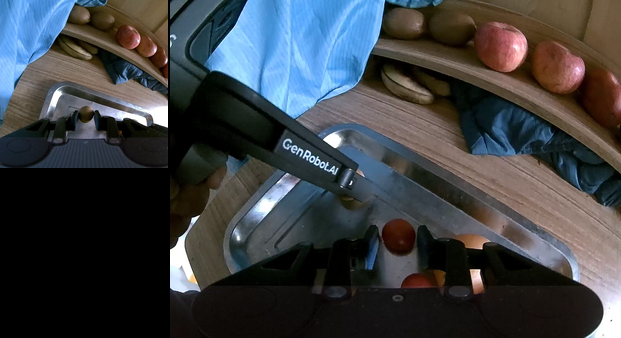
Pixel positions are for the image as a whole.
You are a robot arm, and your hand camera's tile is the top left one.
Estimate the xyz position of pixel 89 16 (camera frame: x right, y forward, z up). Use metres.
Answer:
(0.011, 0.181, 0.154)

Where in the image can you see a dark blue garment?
(124, 71)

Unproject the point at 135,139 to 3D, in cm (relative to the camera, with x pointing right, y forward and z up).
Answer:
(3.8, 5.5, -3.9)

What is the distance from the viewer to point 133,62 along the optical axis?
0.21 metres

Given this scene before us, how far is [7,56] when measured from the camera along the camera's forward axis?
10.0 centimetres

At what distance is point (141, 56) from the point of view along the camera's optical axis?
0.23 meters

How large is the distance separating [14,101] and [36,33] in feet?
0.42

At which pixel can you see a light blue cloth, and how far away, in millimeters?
[14,38], 91 millimeters

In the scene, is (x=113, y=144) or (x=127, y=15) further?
(x=127, y=15)

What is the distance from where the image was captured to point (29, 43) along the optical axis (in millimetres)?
136

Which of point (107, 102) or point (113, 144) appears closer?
point (113, 144)

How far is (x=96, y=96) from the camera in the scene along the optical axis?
0.617 ft

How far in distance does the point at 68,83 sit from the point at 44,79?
50mm

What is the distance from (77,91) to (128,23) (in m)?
0.23

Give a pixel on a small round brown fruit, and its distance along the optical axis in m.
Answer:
(86,114), 0.131 m

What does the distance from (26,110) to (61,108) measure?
0.07 m

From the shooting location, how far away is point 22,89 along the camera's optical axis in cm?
15.9

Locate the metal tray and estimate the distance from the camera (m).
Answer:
(54, 95), 0.162 m

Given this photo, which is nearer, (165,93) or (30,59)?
(30,59)

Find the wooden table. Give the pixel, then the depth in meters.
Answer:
(66, 69), 0.208 meters

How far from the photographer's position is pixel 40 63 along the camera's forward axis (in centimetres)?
19.4

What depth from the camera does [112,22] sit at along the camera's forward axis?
0.19m
